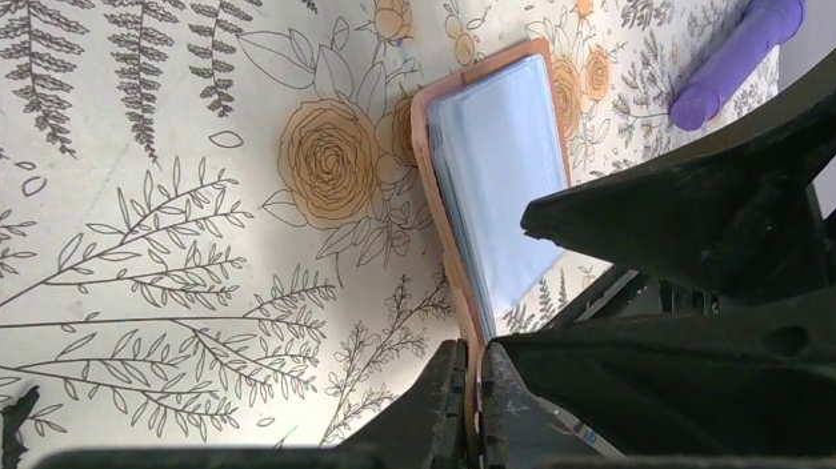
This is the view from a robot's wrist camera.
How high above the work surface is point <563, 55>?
It's 0.0 centimetres up.
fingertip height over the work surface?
The tips are 6.3 centimetres up.
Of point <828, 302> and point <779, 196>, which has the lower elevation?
Point <779, 196> is lower.
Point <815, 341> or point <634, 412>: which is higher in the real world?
Point <815, 341> is higher.
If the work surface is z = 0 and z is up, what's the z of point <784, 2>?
Its height is 3.6 centimetres.
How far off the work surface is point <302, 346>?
It's 0.0 centimetres up.
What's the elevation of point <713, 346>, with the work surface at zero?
Its height is 11.9 centimetres.
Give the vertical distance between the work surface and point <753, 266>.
It's 10.8 centimetres up.
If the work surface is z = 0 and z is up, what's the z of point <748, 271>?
It's 10.6 centimetres up.
